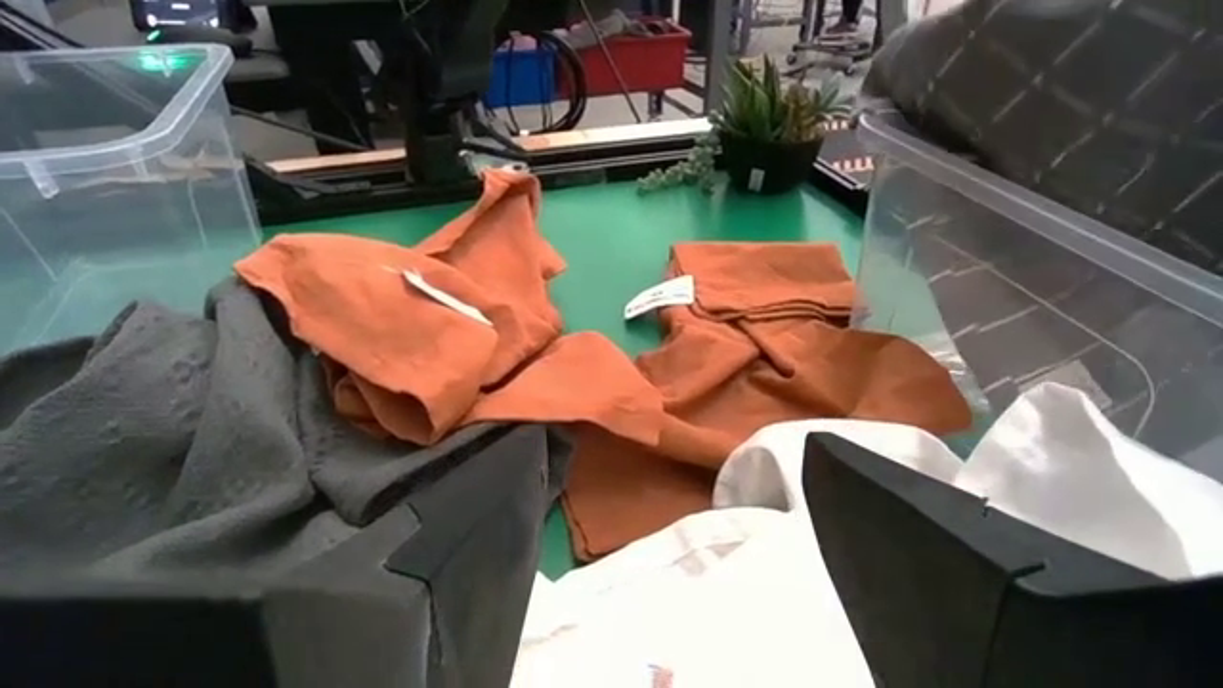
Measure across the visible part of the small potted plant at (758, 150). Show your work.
Physical span ~ 10.7 cm
Opposite edges: (712, 115), (800, 183)
Span in the image = sqrt((800 - 712)**2 + (183 - 115)**2) = 111 px
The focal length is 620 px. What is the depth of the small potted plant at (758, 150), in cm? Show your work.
Depth = focal length * physical span / span in the image = 620 * 10.7 / 111 = 59.8 cm
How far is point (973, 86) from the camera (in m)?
0.274
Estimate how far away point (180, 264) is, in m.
0.333
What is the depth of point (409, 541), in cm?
6.6
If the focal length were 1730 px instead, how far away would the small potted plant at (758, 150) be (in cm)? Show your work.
Depth = focal length * physical span / span in the image = 1730 * 10.7 / 111 = 166.8 cm
